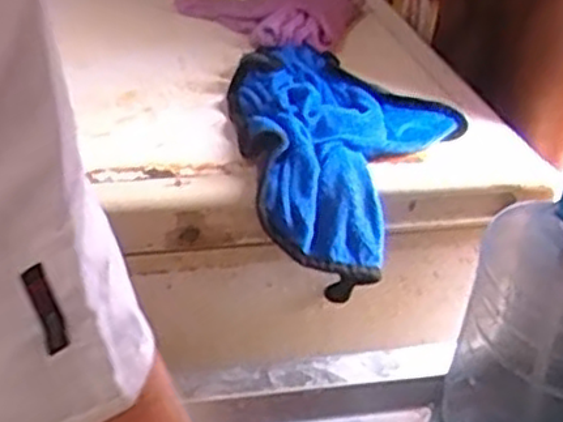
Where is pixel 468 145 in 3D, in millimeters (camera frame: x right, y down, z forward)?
(171, -60, 802)

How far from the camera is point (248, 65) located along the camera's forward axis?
0.754 m

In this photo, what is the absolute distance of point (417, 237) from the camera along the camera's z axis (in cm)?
69.8

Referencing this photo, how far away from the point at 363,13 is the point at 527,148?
0.927 ft

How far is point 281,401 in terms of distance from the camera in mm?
623

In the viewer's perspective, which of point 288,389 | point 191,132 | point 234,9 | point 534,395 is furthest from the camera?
point 234,9

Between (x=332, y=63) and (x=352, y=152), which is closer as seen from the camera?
(x=352, y=152)

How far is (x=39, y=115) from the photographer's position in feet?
0.861

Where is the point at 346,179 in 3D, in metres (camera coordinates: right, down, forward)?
(0.047, -0.023, 0.632)

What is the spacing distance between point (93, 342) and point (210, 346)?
38.1 centimetres

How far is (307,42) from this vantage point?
81.9 cm

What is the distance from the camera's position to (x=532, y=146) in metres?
0.743

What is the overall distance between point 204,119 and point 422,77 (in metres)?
0.240

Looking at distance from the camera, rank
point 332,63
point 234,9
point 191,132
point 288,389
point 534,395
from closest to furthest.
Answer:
1. point 534,395
2. point 288,389
3. point 191,132
4. point 332,63
5. point 234,9

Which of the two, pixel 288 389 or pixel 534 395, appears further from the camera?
pixel 288 389

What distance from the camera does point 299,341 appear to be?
2.401ft

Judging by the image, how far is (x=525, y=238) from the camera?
518mm

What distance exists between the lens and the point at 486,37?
83.6cm

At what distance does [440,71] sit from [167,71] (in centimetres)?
27.5

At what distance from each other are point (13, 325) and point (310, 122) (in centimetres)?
39.7

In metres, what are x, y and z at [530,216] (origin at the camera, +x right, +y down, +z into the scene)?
(0.147, 0.003, 0.515)

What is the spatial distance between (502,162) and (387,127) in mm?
132
